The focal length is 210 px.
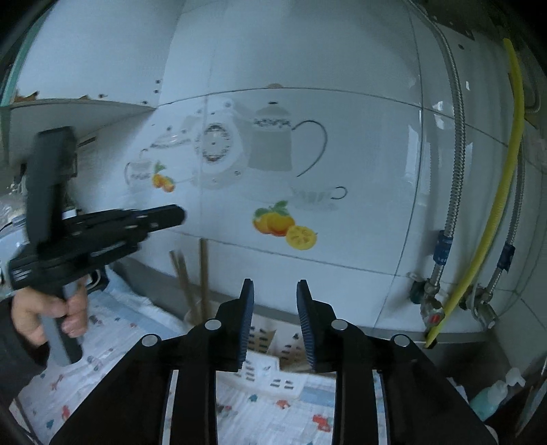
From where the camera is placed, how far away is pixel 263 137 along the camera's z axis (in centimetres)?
28.0

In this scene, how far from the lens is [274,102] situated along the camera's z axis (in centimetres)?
25.9

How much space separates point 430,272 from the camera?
25.5 centimetres

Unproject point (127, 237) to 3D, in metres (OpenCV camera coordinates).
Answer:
(-0.107, 0.003, 0.128)

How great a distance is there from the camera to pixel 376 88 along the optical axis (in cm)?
21.1

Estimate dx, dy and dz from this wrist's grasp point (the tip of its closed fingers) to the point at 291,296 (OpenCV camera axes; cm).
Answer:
(3.0, 7.0, 21.3)

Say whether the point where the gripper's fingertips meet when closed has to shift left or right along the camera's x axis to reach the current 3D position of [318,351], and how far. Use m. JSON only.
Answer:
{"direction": "right", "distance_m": 0.017}

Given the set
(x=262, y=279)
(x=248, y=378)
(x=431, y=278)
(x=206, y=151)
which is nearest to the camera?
(x=431, y=278)

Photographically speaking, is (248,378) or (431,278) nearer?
(431,278)

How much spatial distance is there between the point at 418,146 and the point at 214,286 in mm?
418

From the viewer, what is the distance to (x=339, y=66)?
215 millimetres

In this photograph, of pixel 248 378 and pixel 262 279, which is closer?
pixel 248 378

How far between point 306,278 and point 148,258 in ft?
1.193

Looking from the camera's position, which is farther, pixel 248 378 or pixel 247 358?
pixel 248 378

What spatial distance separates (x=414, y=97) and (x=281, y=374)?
0.427 meters

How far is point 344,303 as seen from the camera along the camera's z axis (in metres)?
0.317

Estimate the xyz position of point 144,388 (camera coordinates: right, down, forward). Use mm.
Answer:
(-38, 46, 40)

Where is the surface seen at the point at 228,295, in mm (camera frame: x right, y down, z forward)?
(-84, 120, 384)

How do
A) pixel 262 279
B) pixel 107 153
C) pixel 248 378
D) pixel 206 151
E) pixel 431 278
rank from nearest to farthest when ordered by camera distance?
1. pixel 431 278
2. pixel 248 378
3. pixel 206 151
4. pixel 262 279
5. pixel 107 153

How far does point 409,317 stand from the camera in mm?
287

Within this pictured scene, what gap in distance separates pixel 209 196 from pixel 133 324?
1.184 feet

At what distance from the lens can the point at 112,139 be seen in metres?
0.375

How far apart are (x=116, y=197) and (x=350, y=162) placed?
522 mm

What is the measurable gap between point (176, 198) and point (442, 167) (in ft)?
1.441

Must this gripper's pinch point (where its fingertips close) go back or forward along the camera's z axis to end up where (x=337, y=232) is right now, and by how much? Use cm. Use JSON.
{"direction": "forward", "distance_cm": 16.0}

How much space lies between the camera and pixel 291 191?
29.2 centimetres

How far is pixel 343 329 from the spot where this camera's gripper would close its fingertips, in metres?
0.059
